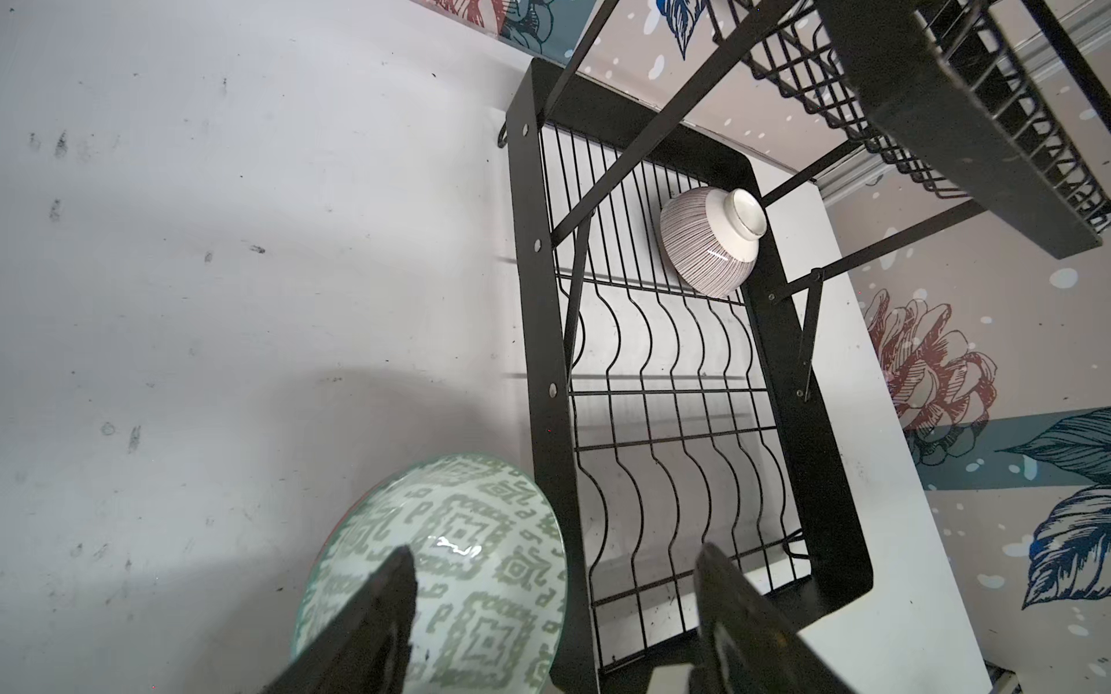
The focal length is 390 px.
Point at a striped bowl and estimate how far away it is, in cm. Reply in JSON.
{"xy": [712, 222], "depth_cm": 36.4}
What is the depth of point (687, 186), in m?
0.46
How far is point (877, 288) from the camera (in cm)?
67.4
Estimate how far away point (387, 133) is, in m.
0.30
